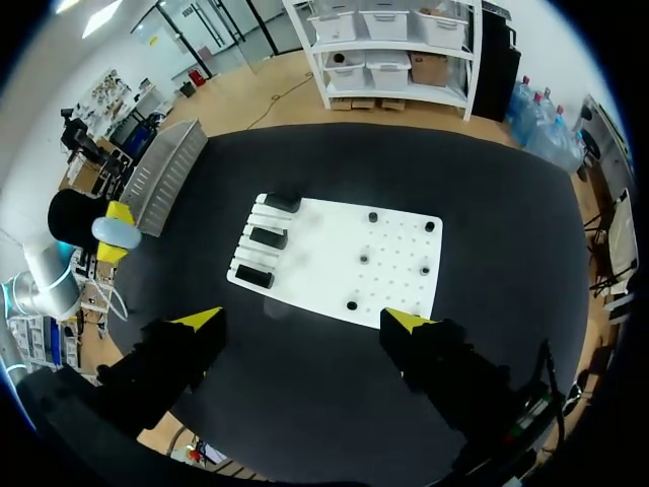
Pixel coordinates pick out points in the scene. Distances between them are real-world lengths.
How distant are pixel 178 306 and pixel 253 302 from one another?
0.172 meters

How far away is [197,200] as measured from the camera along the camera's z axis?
16.60 inches

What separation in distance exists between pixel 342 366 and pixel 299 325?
8.0 centimetres

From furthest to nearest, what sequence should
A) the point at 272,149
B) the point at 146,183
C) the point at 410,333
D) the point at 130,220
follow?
the point at 146,183 → the point at 272,149 → the point at 130,220 → the point at 410,333

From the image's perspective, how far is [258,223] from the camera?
341 millimetres

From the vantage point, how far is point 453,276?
0.231 metres

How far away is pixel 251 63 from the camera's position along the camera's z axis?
93.47 inches

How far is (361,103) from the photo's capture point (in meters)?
1.394

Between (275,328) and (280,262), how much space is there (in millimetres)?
95

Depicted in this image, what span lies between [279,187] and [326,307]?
216 millimetres

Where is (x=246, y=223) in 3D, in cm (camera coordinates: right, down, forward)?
(-11.0, -2.2, 35.4)

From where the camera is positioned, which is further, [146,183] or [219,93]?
[219,93]

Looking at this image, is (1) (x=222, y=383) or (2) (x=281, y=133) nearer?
(1) (x=222, y=383)

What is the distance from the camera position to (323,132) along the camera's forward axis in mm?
386

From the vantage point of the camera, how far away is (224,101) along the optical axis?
2178 millimetres

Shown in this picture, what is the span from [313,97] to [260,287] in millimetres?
1903

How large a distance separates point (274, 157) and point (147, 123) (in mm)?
3822

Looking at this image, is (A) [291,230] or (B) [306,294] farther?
(A) [291,230]

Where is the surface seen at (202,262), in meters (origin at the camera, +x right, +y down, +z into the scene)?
(-0.199, 0.046, 0.355)

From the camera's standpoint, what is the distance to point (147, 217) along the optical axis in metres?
0.381

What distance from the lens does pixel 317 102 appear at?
1.610 meters

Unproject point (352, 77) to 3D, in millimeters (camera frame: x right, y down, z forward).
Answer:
(291, -1137, 1204)

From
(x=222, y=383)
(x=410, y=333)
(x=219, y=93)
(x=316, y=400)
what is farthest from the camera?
(x=219, y=93)
